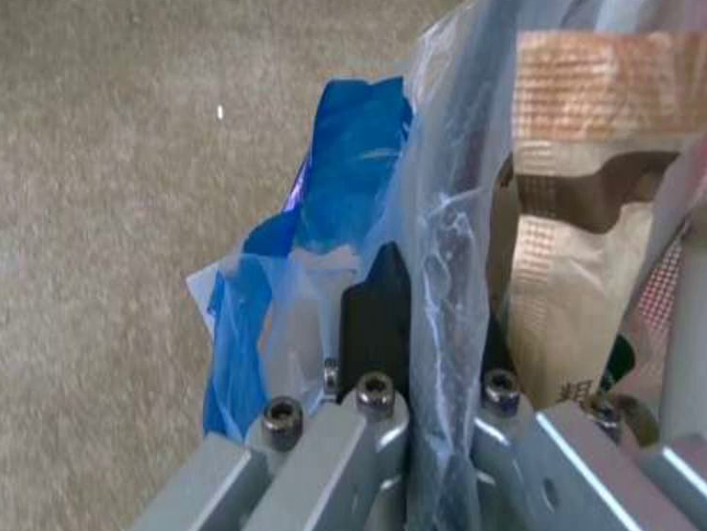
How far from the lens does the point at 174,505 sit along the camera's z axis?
7.3 cm

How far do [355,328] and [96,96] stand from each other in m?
0.408

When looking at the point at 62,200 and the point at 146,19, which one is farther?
the point at 146,19

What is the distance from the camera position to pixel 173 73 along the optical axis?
1.498 ft

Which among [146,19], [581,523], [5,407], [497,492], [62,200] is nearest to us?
[581,523]

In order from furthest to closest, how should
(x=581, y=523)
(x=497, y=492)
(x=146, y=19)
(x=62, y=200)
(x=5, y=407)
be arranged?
1. (x=146, y=19)
2. (x=62, y=200)
3. (x=5, y=407)
4. (x=497, y=492)
5. (x=581, y=523)

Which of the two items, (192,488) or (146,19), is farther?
(146,19)

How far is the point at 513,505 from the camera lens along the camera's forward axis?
0.097m

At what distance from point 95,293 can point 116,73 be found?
0.560 feet

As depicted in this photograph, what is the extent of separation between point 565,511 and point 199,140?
1.373 ft

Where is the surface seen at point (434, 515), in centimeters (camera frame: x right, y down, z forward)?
(1.7, 4.0, 9.8)

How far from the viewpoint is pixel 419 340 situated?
0.109 meters

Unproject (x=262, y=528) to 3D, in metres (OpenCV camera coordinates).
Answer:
(-0.013, 0.029, 0.068)

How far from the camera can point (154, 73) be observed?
17.77 inches

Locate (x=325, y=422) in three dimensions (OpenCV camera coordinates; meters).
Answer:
(-0.005, 0.022, 0.088)

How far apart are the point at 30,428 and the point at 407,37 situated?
1.550 ft

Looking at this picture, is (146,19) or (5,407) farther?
(146,19)

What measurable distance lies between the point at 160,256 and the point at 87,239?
0.056 m

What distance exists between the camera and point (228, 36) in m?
0.491

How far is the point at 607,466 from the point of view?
75mm

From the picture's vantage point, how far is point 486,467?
10.0 cm

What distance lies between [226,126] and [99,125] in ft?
0.356

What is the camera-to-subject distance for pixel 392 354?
11.2 centimetres
